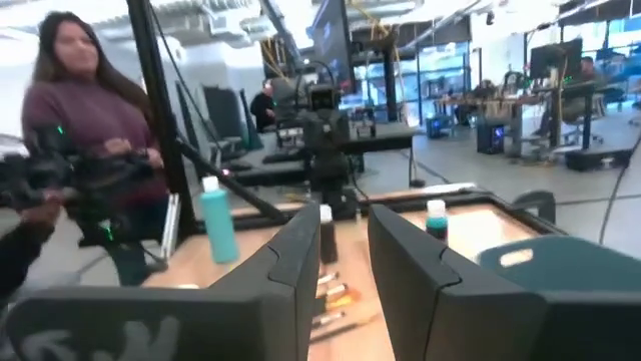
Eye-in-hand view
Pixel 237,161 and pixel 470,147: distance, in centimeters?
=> I get 509.9 centimeters.
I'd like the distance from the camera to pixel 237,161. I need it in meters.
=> 1.284 meters or so.
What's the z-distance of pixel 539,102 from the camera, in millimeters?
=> Approximately 4122 millimeters.
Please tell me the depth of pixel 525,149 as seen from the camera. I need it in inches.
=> 171.5 inches.
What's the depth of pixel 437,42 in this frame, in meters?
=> The camera is 5.100 meters from pixel 437,42.
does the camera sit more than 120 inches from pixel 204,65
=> Yes.
